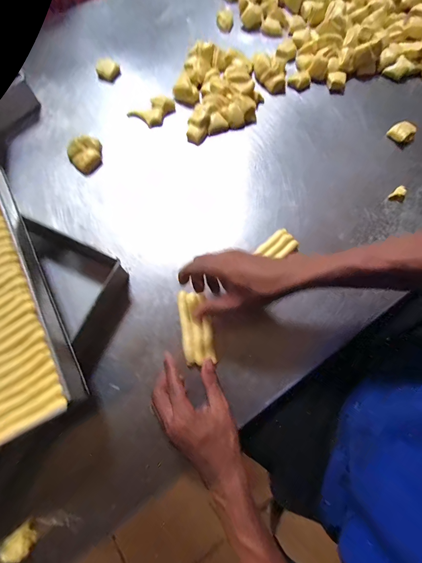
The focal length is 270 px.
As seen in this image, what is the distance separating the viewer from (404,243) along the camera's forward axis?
0.299 metres

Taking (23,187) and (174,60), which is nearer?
(23,187)

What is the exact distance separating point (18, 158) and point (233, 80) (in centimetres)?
46.5

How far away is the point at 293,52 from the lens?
0.592m

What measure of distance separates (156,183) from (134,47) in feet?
1.304

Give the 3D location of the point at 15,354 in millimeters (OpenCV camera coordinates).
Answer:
(-250, 93, 340)

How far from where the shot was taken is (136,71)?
60.2 centimetres

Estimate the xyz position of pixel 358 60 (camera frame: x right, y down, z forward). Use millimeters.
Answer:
(312, -467, 564)

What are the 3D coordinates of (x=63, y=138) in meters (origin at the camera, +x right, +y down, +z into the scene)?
(-0.307, -0.299, 0.557)

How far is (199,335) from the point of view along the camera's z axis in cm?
40.0

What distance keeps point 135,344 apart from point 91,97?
0.553 m

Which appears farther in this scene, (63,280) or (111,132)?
(111,132)

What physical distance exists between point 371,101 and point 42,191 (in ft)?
2.277

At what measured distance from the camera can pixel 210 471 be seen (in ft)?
0.991

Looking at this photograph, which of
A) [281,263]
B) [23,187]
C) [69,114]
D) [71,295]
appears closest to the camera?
[281,263]

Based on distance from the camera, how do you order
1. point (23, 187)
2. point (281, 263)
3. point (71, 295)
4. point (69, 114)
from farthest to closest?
point (69, 114)
point (23, 187)
point (71, 295)
point (281, 263)

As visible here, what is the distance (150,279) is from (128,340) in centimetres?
10.4

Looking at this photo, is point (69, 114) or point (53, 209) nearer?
point (53, 209)

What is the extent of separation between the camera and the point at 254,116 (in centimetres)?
54.8

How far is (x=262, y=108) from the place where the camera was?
56.0 cm

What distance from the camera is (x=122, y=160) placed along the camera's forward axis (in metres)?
0.526

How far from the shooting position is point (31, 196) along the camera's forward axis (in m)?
0.501

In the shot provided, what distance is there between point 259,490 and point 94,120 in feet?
2.450
